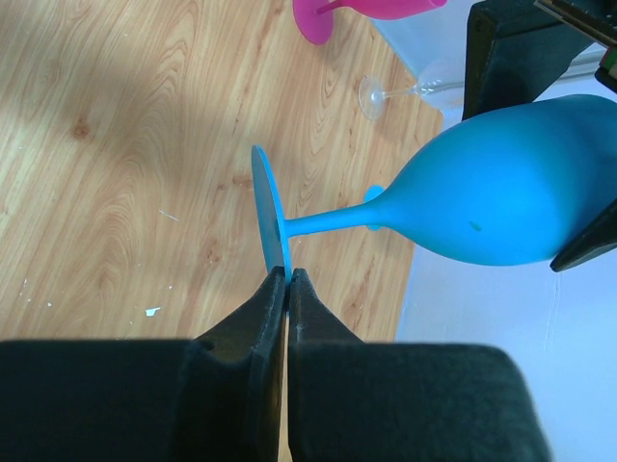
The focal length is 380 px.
### Work out which of point (370,144) and point (253,264) is closer to the camera.
(a) point (253,264)
(b) point (370,144)
a

### Work out which of point (486,223) and point (431,27) is closer to the camera.
(a) point (431,27)
(b) point (486,223)
b

### Work out which of point (520,64) and point (385,48) is closer to the camera.
(a) point (520,64)
(b) point (385,48)
a

### Tell me how far into the scene point (75,299) sits, measured from the camera.
(a) 31.3 centimeters
(b) 60.4 centimeters
(c) 8.4 centimeters
(d) 16.2 centimeters
a

### Now find how far point (486,223) is from point (253,264).
(a) 32.3 centimeters
(b) 21.3 centimeters
a

### Give an estimate of the distance between point (520,64) and point (385,48).
(a) 47.1 centimeters
(b) 69.7 centimeters
(c) 103.2 centimeters
a

